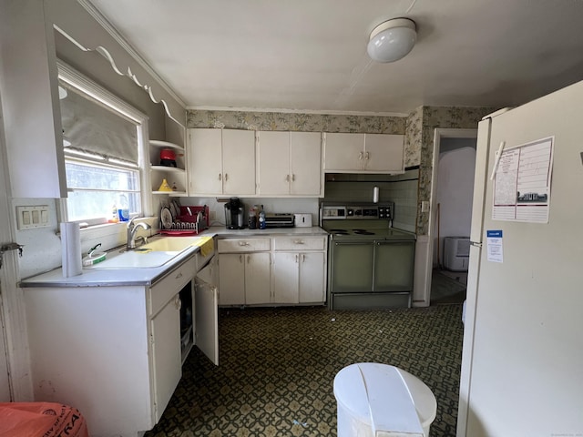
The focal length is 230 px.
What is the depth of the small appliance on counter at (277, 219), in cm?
293.9
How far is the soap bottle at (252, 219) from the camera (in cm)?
285.9
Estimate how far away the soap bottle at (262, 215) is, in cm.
283.4
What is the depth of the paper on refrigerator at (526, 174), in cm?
83.5
